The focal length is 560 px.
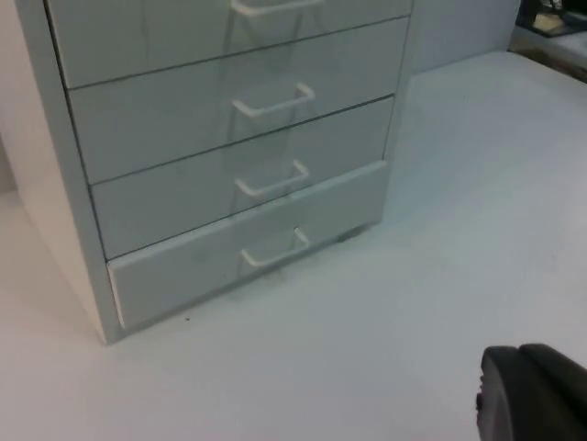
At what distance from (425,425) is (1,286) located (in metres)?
0.43

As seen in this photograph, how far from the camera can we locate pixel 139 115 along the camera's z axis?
0.41m

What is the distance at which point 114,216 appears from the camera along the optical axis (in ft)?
1.46

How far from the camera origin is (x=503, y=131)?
0.89m

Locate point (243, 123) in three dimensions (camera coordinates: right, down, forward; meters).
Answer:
(-0.045, -0.089, 0.469)

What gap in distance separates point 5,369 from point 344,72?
39.6 centimetres

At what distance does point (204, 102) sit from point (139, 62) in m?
0.06

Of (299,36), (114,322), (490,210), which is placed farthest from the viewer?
(490,210)

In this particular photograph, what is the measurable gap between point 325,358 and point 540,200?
1.315ft

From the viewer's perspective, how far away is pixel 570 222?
27.92 inches

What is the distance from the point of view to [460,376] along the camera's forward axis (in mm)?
517

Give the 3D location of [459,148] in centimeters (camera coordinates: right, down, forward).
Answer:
(24.0, -12.2, 83.8)

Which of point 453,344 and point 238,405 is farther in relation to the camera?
point 453,344

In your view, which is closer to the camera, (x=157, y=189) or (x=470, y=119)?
(x=157, y=189)

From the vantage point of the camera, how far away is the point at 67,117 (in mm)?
376

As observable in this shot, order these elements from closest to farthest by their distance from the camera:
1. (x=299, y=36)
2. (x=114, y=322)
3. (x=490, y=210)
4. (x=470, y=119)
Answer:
(x=299, y=36), (x=114, y=322), (x=490, y=210), (x=470, y=119)

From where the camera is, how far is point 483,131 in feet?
2.90

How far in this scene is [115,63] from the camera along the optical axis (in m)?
0.37

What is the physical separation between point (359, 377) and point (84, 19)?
1.177 ft

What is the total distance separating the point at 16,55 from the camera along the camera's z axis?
0.37 metres

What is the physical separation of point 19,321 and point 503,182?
2.009 feet

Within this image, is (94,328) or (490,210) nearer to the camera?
(94,328)

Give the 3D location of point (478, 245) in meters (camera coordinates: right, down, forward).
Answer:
(0.213, 0.018, 0.663)
